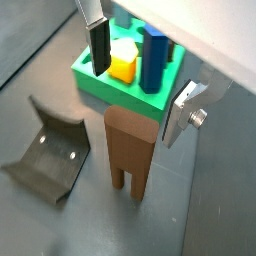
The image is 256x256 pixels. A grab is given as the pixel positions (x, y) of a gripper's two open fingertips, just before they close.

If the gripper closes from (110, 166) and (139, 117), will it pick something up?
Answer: Yes

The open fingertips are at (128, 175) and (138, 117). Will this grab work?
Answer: Yes

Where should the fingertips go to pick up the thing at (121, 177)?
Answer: [[97, 129], [162, 159]]

